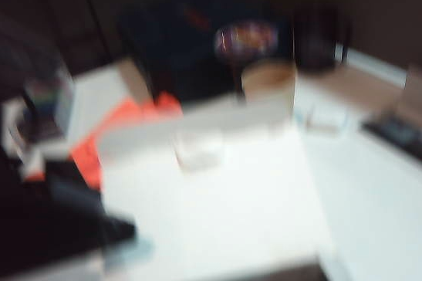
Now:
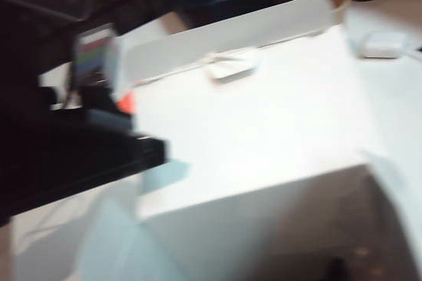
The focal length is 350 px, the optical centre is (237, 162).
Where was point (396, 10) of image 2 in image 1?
[337, 86]
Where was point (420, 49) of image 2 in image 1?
[358, 124]
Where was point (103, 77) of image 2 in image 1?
[56, 126]
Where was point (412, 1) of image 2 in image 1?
[351, 79]
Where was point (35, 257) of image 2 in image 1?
out of view
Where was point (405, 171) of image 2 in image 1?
[346, 239]
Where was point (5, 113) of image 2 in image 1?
out of view
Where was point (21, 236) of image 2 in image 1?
out of view
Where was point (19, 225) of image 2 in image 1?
out of view
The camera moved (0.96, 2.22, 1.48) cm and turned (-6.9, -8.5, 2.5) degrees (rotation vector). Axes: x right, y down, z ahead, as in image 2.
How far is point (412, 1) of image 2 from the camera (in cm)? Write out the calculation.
In image 1: (351, 79)
Lens distortion: small
With the camera's turn undone = (351, 79) rotated by (6.9, 8.5, -2.5) degrees = (413, 19)
Parallax in y = 19 - 1 = 18 px
Pixels from centre = 19 - 162 = -143 px
Depth = (focal length · move down - pixels from centre · move ahead) / parallax = (350 · 2.22 - (-143) · 1.48) / 18 = (777 - (-211.64)) / 18 = 988.64 / 18 = 54.9 cm
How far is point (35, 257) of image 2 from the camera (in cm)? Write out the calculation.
In image 1: out of view, so can't triangulate
Depth ≈ 40.8 cm
